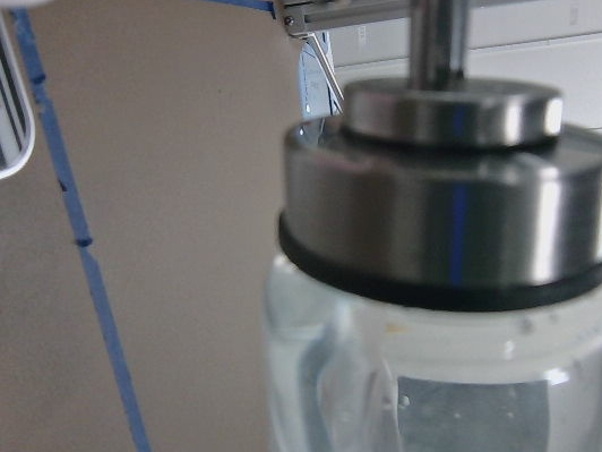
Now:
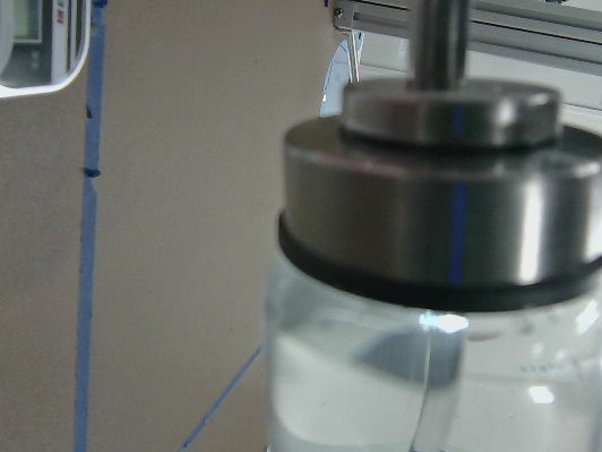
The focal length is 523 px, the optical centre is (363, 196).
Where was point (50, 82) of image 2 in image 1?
[6, 166]
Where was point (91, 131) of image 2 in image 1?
[70, 203]
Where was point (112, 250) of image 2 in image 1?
[131, 311]
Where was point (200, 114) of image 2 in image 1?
[179, 157]
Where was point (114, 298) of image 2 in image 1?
[149, 355]
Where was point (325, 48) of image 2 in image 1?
[287, 58]
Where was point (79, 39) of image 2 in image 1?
[22, 117]
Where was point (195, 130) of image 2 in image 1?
[178, 174]
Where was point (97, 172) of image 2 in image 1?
[90, 240]
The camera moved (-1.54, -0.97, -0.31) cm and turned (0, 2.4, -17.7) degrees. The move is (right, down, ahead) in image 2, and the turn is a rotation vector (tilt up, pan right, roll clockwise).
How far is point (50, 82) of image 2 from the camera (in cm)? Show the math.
Same point in image 1: (6, 166)
Lens distortion: small
With the camera's turn undone = (6, 166) rotated by (0, -2.4, 17.7) degrees = (0, 51)
Disparity in x = 0 - 50 = -50 px
Pixels from centre = 0 - 363 = -363 px
Depth = (focal length · move right - pixels from centre · move ahead) / disparity = (523 · (-1.54) - (-363) · (-0.31)) / (-50) = (-805.42 - 112.53) / (-50) = -917.95 / (-50) = 18.4 cm
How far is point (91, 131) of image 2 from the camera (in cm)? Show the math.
Same point in image 1: (70, 203)
Lens distortion: small
With the camera's turn undone = (70, 203) rotated by (0, -2.4, 17.7) degrees = (53, 108)
Disparity in x = 53 - 91 = -38 px
Pixels from centre = 53 - 363 = -310 px
Depth = (focal length · move right - pixels from centre · move ahead) / disparity = (523 · (-1.54) - (-310) · (-0.31)) / (-38) = (-805.42 - 96.1) / (-38) = -901.52 / (-38) = 23.7 cm
